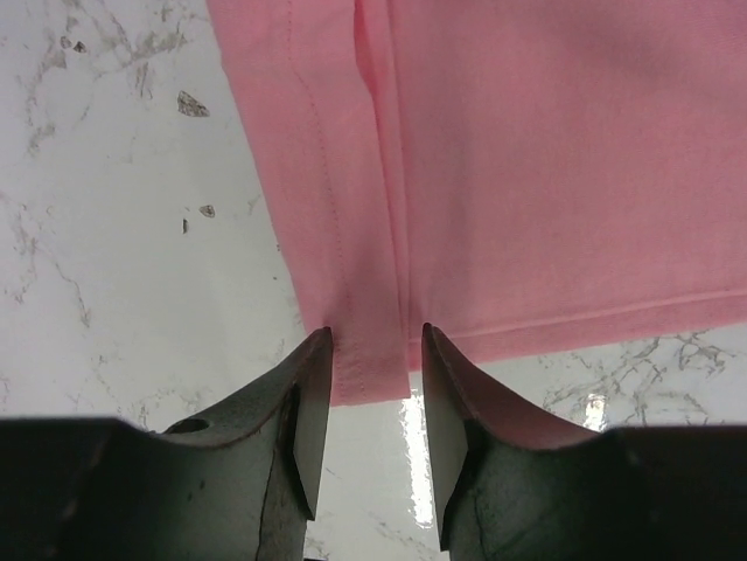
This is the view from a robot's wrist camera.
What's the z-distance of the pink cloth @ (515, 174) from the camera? 12.9 cm
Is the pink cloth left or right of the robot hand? Right
